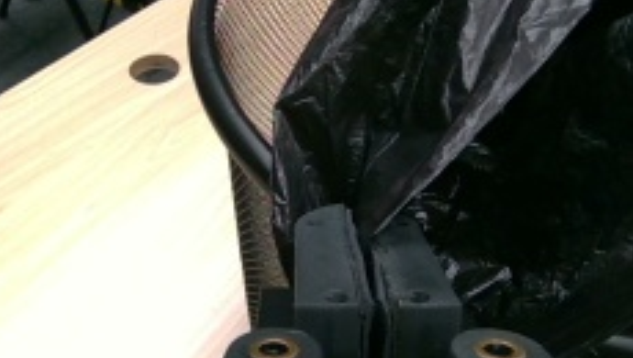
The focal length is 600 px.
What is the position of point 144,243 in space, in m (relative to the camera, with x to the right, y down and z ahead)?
(-0.131, 0.050, 0.448)

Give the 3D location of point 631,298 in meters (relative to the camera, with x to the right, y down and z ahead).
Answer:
(0.050, 0.019, 0.094)

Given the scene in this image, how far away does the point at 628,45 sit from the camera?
0.112 meters

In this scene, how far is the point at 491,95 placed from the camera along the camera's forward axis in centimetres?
9.7

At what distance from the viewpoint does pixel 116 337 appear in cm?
39.1

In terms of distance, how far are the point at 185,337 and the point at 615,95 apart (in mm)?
340

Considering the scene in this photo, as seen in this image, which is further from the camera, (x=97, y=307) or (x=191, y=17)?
(x=97, y=307)

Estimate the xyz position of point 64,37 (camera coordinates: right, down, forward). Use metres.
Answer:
(-0.715, -0.400, 1.701)

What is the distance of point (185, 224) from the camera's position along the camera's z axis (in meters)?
0.464

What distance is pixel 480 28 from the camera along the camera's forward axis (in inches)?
4.07

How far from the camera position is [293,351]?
0.071 m

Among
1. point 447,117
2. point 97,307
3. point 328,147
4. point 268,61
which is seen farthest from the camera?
point 97,307

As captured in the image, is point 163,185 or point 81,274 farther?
point 163,185

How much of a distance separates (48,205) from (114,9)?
1.469m

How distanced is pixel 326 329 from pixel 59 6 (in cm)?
196.8

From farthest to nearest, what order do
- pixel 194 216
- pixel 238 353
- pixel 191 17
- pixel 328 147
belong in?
pixel 194 216
pixel 191 17
pixel 328 147
pixel 238 353

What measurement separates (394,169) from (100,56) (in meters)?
0.565

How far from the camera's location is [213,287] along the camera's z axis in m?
0.425

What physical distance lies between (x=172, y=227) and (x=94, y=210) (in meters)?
0.064

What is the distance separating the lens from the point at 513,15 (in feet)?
0.336

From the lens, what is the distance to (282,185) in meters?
0.125

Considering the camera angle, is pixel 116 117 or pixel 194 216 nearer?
pixel 194 216

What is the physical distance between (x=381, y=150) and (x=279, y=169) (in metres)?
0.024
